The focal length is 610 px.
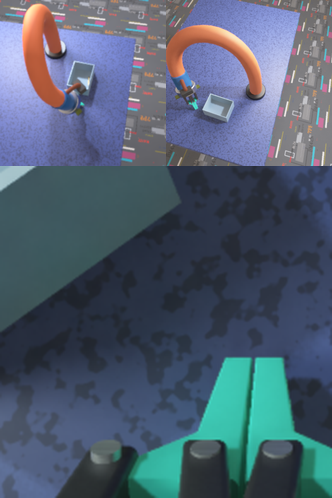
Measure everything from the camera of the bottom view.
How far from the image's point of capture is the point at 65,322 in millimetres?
148

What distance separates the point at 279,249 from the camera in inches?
5.61

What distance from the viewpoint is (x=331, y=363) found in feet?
0.453

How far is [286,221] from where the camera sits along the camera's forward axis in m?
0.143

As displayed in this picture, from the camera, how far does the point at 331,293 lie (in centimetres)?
14.0

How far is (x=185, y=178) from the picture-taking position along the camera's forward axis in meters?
0.148
